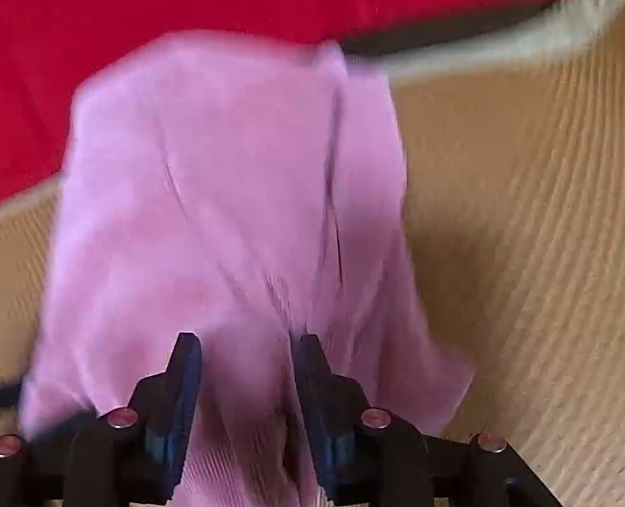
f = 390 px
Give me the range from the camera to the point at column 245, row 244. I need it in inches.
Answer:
6.3 in
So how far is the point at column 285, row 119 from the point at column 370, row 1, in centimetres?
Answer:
31.2 cm
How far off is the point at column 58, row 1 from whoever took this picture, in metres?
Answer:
0.350 m
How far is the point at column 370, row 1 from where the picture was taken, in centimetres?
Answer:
38.4 cm
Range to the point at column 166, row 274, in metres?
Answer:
0.158 m
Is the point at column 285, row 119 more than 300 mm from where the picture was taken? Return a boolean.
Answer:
False
